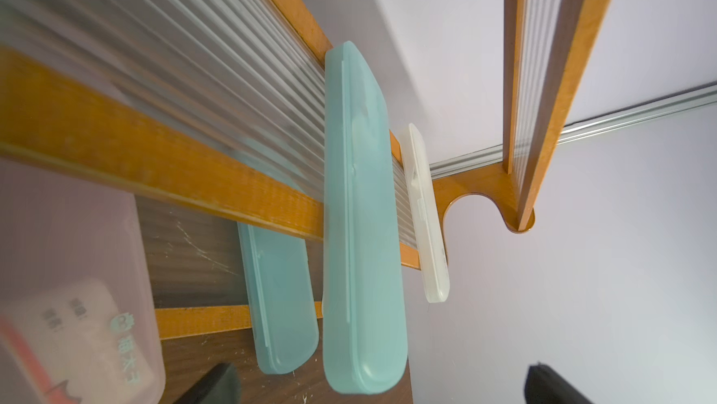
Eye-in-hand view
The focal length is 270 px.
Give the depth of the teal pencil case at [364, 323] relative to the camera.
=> around 13.5 cm
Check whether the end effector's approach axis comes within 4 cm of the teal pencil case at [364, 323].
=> yes
